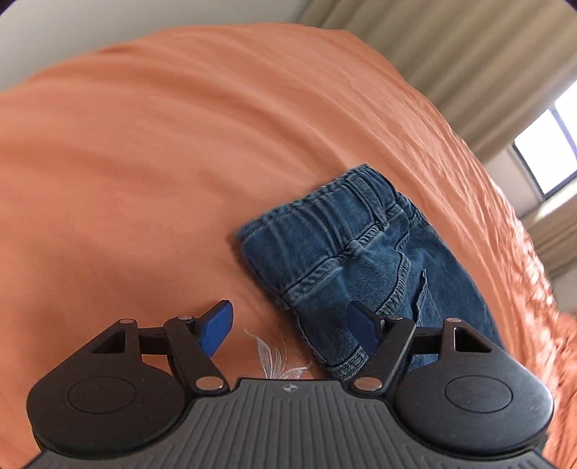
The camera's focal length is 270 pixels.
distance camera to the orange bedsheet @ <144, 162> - 6.5 in
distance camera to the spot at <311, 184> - 9.5 in
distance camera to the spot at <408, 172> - 14.5 in
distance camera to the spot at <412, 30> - 43.4 in
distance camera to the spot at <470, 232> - 17.5 in
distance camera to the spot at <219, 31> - 12.4 in
